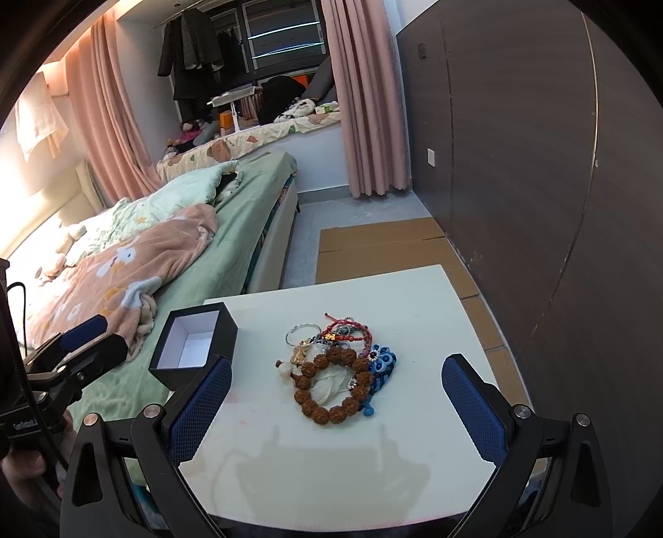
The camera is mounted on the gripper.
Q1. Depth reading at the point at (488, 102)? Report lengths in centimeters. Use a full sentence.
A1. The camera is separated from the point at (488, 102) by 54.6 centimeters.

Q2. Which lies at a shorter distance from the camera: the point at (332, 490) or the point at (337, 267)? Use a full sentence.
A2. Comparing the point at (332, 490) and the point at (337, 267), the smaller distance from the camera belongs to the point at (332, 490).

Q3. What's the z-distance of the point at (166, 277) from the camera? Report lengths in centimeters. Use a full sentence.
A3. Seen from the camera, the point at (166, 277) lies at a depth of 51.1 centimeters.

Q4. Is the point at (306, 110) nearer to the camera than the point at (195, 227), or the other way round? Use a full sentence.
A4. Between the point at (195, 227) and the point at (306, 110), the one more in the foreground is the point at (195, 227).

Q5. the depth at the point at (228, 457)? Report lengths in centimeters. Use a full sentence.
A5. The camera is separated from the point at (228, 457) by 22.9 centimeters.

